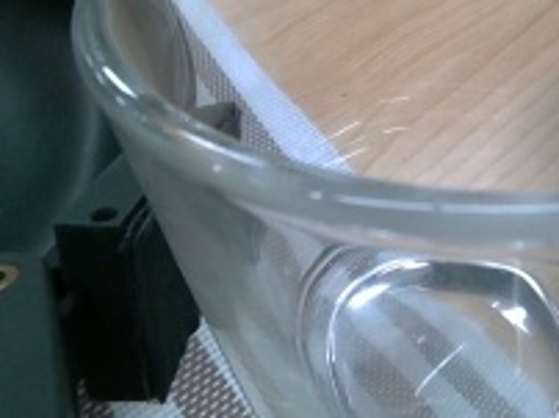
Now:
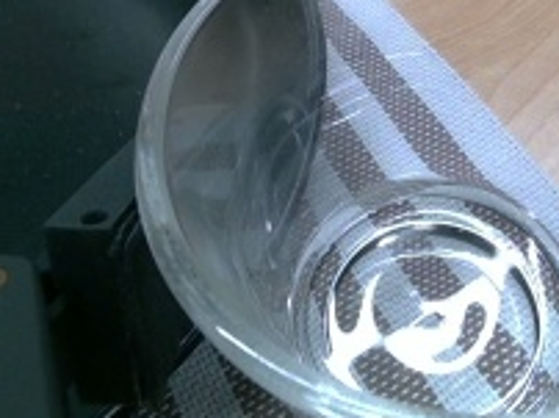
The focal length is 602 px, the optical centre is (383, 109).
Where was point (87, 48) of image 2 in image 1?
out of view
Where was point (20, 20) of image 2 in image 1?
out of view
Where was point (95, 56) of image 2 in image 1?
out of view
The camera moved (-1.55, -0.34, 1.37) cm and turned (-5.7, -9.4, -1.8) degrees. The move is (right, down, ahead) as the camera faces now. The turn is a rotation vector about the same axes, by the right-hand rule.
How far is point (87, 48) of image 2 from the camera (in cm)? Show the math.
In image 1: out of view, so can't triangulate
Depth by eye ~ 18.1 cm
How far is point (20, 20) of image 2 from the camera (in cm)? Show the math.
In image 1: out of view, so can't triangulate
Depth by eye ~ 18.9 cm
